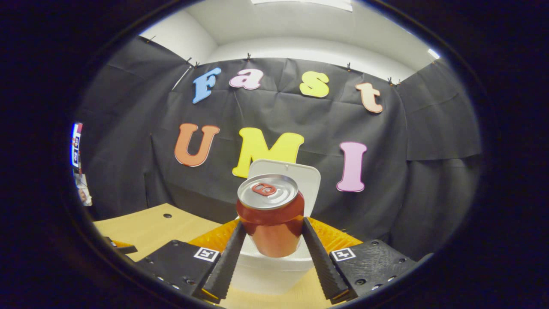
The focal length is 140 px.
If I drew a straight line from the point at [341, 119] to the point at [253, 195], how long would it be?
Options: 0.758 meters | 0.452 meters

0.758 meters

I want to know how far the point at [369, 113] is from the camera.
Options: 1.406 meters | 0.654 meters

0.654 meters

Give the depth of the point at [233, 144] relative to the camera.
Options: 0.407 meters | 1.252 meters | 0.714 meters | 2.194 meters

0.714 meters

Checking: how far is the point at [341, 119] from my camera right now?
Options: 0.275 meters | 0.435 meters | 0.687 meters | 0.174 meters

0.687 meters

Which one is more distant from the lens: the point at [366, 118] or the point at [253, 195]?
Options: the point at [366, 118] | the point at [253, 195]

the point at [366, 118]

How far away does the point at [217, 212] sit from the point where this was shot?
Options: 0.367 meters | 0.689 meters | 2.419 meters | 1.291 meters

0.689 meters

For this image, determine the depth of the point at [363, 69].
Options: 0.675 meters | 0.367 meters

0.675 meters

